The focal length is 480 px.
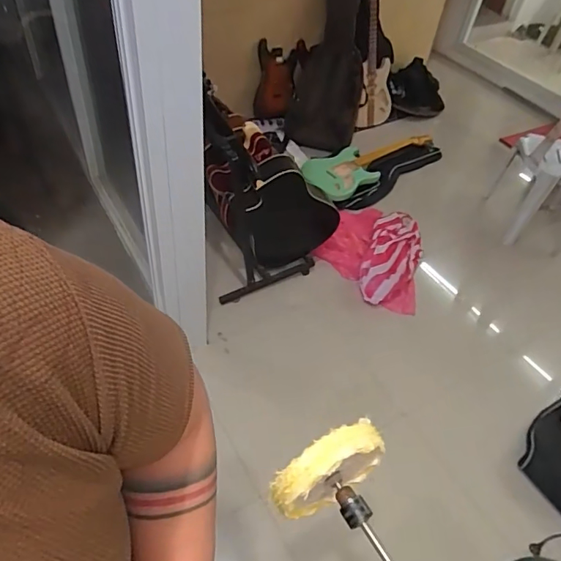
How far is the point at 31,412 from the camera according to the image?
0.210 meters

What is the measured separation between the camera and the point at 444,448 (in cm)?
167.2

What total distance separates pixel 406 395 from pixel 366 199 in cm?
121.1

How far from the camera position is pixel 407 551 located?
4.602ft

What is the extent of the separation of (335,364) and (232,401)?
431 millimetres

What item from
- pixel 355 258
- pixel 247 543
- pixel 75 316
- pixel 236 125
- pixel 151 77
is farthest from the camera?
pixel 355 258

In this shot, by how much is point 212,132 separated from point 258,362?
887mm

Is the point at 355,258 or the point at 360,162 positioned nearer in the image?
the point at 355,258

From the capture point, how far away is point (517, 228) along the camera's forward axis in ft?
8.392

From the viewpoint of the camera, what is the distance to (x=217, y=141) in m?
1.670

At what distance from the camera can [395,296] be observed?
213.8 centimetres

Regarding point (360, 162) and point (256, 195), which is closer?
point (256, 195)

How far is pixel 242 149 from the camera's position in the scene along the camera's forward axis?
5.826ft

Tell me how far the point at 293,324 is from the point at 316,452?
134.7 centimetres

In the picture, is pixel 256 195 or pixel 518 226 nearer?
pixel 256 195

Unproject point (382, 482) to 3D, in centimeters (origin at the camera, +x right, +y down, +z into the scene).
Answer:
(33.4, 65.9, 158.2)

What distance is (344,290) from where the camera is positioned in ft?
7.077

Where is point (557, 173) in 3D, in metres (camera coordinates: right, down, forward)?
(1.380, -0.531, 2.411)

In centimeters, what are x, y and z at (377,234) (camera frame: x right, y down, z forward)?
(48.3, -22.8, 241.2)

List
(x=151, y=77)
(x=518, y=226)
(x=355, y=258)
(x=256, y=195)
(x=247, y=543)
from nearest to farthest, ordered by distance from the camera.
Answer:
1. (x=151, y=77)
2. (x=247, y=543)
3. (x=256, y=195)
4. (x=355, y=258)
5. (x=518, y=226)

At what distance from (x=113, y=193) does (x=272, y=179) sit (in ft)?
2.938

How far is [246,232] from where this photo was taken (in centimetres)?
195.8

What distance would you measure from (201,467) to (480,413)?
5.399 feet
